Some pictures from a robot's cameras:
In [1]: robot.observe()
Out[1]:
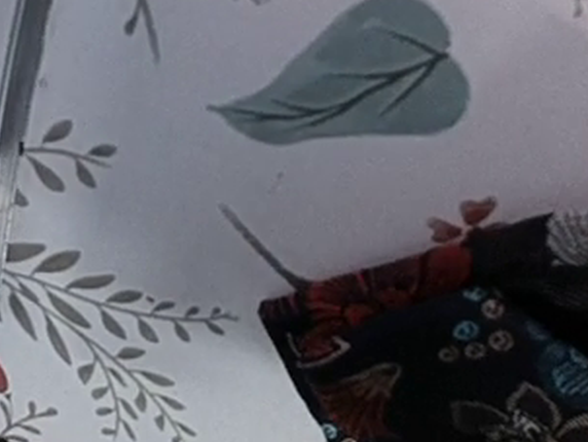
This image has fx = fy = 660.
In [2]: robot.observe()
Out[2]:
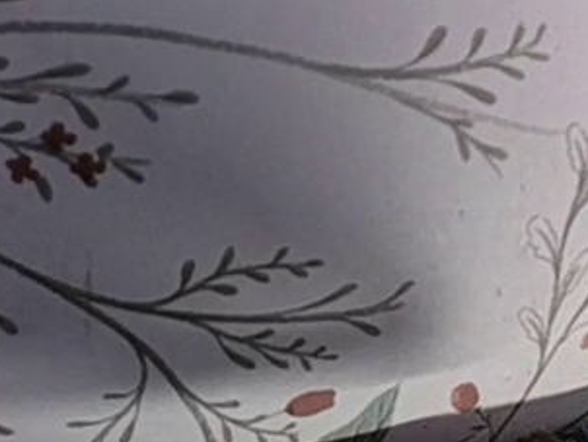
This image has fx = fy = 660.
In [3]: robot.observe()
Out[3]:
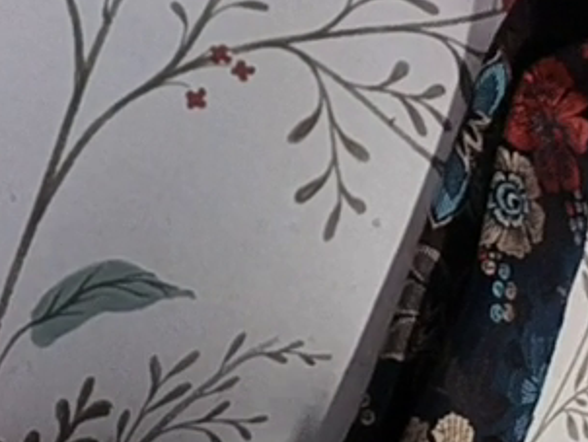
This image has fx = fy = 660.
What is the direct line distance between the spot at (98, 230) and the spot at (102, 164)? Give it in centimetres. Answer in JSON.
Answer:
{"answer_cm": 1.1}
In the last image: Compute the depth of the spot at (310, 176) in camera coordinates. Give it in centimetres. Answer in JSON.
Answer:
{"answer_cm": 12.4}
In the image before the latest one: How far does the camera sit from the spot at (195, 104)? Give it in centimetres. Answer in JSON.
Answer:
{"answer_cm": 8.5}
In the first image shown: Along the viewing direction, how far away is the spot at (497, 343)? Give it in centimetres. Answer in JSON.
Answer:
{"answer_cm": 8.6}
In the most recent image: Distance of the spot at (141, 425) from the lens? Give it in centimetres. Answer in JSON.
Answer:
{"answer_cm": 10.7}
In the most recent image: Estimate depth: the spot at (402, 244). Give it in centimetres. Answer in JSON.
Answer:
{"answer_cm": 12.9}
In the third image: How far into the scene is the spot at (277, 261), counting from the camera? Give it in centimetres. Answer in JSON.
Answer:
{"answer_cm": 11.9}
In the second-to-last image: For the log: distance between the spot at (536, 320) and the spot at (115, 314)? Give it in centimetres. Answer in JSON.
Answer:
{"answer_cm": 7.5}
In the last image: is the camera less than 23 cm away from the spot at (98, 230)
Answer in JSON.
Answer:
{"answer": true}
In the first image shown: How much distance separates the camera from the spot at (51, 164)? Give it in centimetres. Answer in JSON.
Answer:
{"answer_cm": 10.1}
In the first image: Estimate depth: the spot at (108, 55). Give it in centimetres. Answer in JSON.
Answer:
{"answer_cm": 9.3}
